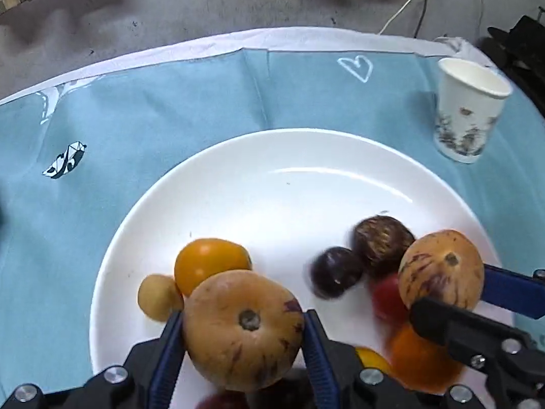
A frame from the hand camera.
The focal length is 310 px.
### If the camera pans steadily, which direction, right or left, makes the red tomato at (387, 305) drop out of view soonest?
left

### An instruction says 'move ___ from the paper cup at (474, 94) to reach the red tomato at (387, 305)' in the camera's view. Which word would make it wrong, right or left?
right

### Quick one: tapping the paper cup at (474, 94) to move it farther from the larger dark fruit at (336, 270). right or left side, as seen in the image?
left

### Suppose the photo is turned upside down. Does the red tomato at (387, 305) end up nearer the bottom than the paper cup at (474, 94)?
no

